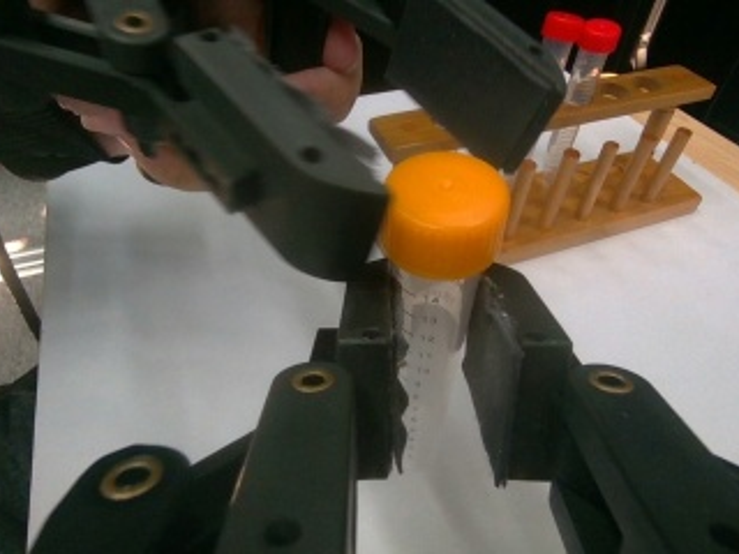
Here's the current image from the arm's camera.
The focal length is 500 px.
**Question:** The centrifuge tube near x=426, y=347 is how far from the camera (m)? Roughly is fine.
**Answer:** The centrifuge tube near x=426, y=347 sits about 0.09 meters away.

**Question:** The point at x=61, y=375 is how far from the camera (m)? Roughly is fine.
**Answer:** The point at x=61, y=375 sits about 0.27 meters away.

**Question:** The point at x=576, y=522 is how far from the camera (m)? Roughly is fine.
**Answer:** The point at x=576, y=522 sits about 0.07 meters away.

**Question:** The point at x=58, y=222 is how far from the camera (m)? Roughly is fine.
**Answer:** The point at x=58, y=222 sits about 0.36 meters away.

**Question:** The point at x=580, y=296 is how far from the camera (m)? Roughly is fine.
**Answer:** The point at x=580, y=296 sits about 0.31 meters away.

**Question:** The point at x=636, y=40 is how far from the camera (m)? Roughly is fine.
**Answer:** The point at x=636, y=40 sits about 1.30 meters away.

